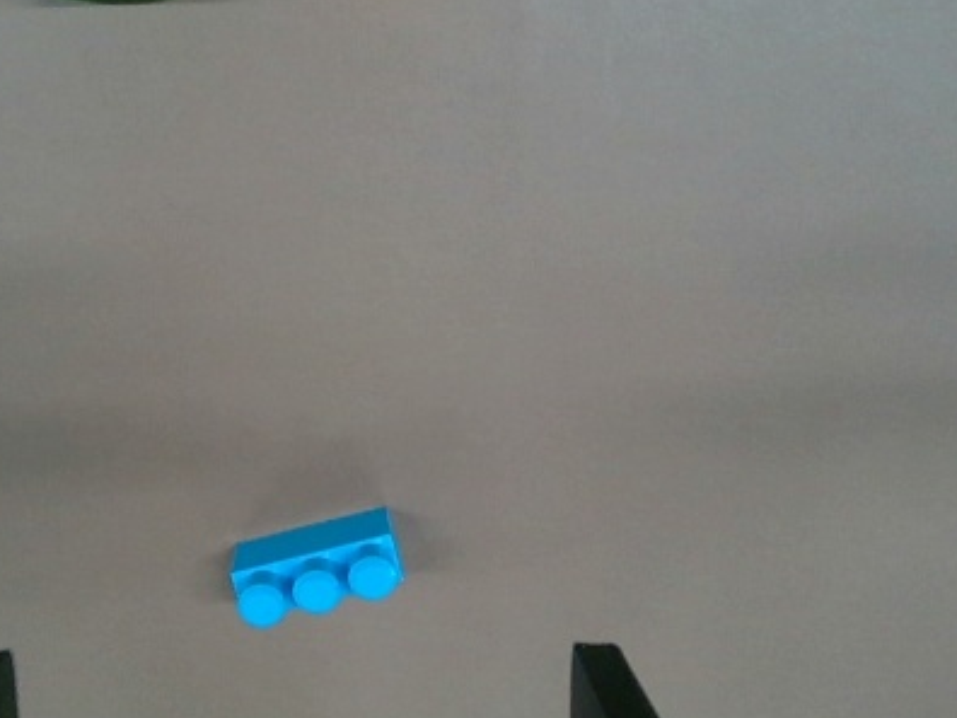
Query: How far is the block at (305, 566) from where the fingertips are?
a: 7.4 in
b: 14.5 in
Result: b
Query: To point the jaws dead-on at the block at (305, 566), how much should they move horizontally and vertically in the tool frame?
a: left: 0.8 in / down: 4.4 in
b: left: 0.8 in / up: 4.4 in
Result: a
